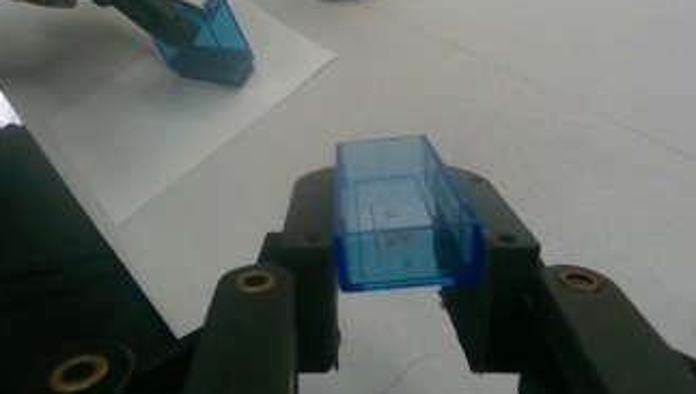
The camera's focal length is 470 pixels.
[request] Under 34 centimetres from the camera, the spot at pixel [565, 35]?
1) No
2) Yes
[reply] 2
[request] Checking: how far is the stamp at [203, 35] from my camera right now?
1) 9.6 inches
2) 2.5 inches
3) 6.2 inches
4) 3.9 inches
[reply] 1
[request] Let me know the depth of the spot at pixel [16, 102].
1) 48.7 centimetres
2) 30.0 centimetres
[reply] 2
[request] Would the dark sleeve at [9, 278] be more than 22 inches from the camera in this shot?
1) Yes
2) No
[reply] 2
